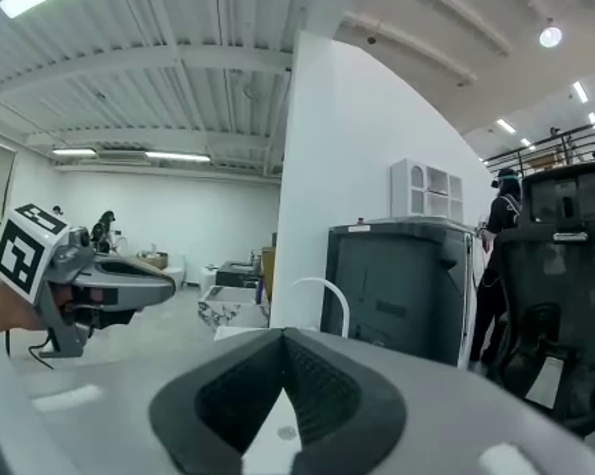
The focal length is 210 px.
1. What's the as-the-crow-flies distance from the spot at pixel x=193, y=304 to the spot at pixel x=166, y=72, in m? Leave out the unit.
3.08
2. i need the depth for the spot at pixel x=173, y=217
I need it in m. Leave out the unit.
3.74
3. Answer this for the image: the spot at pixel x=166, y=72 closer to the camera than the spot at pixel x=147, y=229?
Yes
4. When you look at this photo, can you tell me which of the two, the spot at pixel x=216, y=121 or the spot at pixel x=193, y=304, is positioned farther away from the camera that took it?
spot at pixel x=193, y=304
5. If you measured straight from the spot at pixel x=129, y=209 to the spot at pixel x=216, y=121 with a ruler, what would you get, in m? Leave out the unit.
2.79
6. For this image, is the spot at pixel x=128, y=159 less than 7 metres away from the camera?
Yes
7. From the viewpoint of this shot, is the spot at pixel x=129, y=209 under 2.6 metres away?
No
